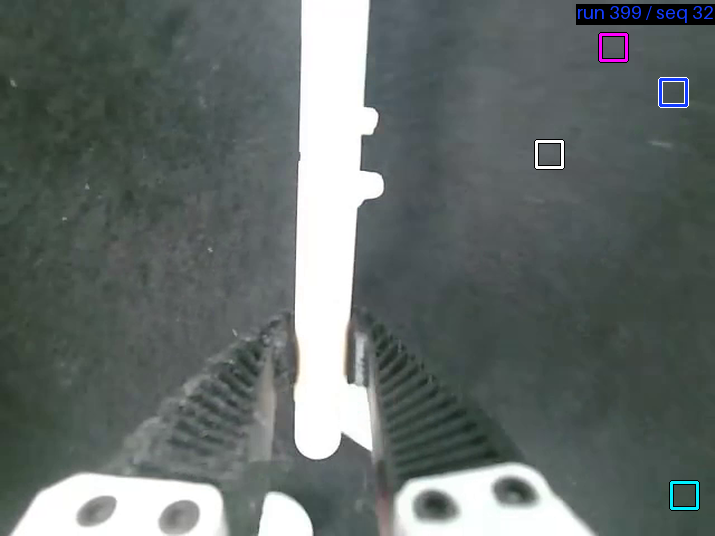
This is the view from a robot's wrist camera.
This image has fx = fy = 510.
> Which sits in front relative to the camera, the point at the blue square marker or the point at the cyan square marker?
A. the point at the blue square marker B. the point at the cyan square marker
A
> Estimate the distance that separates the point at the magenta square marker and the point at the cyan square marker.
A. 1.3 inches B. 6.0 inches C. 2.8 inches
B
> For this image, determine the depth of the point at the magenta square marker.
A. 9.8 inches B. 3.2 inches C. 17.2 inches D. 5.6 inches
D
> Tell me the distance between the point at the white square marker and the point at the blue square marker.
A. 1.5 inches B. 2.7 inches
A
